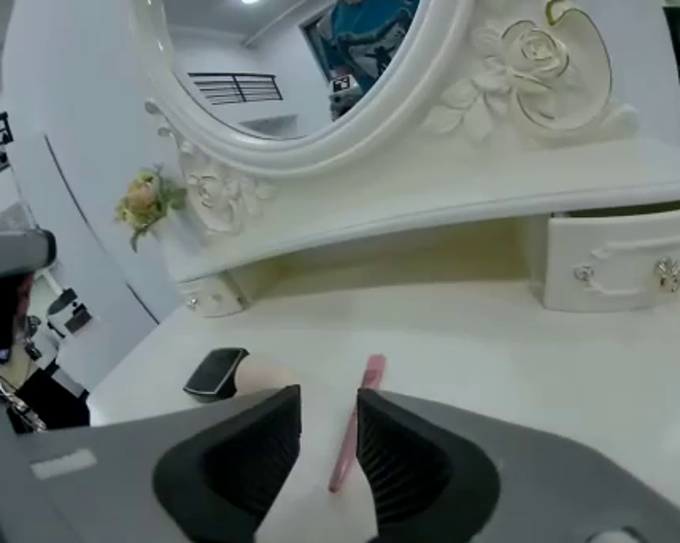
<question>What's the camera's distance to the pencil at (370, 378)? Use a full sentence.</question>
<answer>The camera is separated from the pencil at (370, 378) by 17.9 cm.</answer>
<question>distance from camera to the compact at (215, 372)? Use a full sentence.</question>
<answer>Along the camera's viewing axis, the compact at (215, 372) is 22.5 cm out.</answer>
<question>Checking: how far is point (127, 396) from my camera right now? Use a full sentence.</question>
<answer>Relative to the camera, point (127, 396) sits at a depth of 27.5 cm.</answer>
<question>When you look at this picture and think about how far things are from the camera, which would you say is nearer, point (477, 205) or point (415, 154)? Use a full sentence.</question>
<answer>The nearer to the camera, of point (477, 205) and point (415, 154), is point (477, 205).</answer>
<question>What's the camera's distance to point (291, 362)? Tell me briefly.</question>
<answer>The camera depth at point (291, 362) is 23.1 cm.</answer>
<question>How far do you reckon the pencil at (370, 378) is from point (477, 205)? Use a full sentence.</question>
<answer>The pencil at (370, 378) and point (477, 205) sit about 15.2 cm from each other.</answer>
